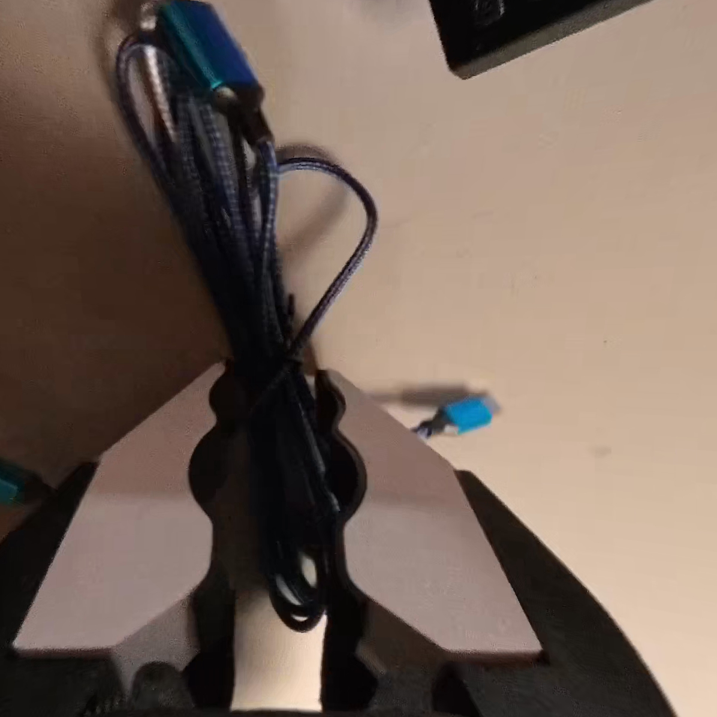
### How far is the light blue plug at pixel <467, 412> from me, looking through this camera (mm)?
It's 167 mm away.

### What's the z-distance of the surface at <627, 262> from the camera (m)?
0.193 m, roughly.

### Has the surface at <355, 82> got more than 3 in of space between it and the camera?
Yes

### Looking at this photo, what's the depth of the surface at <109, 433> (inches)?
The depth is 5.4 in.

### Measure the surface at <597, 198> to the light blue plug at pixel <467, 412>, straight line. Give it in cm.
I get 8.9 cm.

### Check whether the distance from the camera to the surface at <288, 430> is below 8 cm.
No

